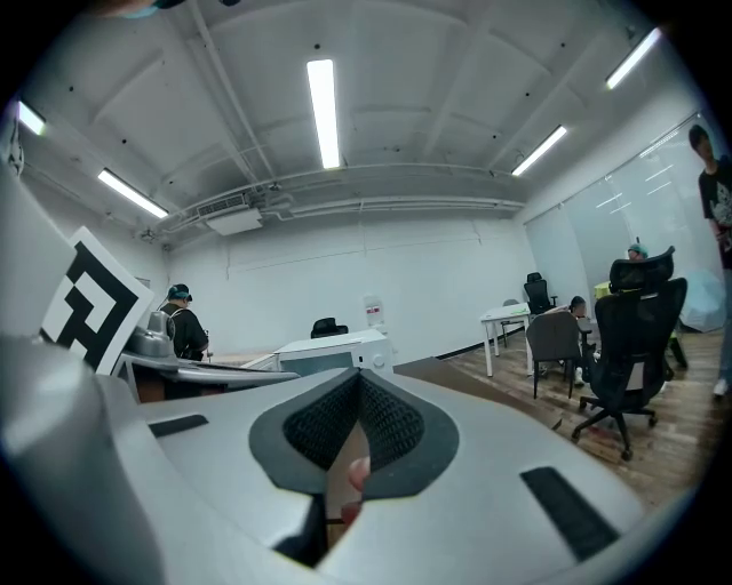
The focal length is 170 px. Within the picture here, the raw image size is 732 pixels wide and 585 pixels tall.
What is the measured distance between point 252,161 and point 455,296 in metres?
4.04

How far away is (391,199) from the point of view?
2496 mm

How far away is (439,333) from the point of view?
2.78m

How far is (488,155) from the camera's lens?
7.954 ft

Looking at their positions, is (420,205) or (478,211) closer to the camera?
(420,205)

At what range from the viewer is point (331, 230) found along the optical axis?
293.4 cm

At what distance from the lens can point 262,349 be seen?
257.7cm

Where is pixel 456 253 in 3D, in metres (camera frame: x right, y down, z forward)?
(1.759, -0.665, 3.009)

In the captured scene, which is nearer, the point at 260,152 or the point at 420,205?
the point at 260,152

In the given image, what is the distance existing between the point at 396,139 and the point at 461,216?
1.96 meters

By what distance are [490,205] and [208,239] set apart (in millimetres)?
5714

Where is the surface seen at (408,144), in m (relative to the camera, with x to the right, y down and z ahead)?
(0.770, -2.452, 2.405)

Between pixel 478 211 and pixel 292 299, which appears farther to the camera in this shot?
pixel 478 211

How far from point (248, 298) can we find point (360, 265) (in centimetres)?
203.0

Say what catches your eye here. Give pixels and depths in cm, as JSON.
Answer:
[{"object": "microwave", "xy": [342, 342], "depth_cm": 66.0}]

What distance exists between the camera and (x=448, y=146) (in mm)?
2457

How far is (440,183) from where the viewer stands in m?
2.96

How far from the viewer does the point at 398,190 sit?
2.85 m
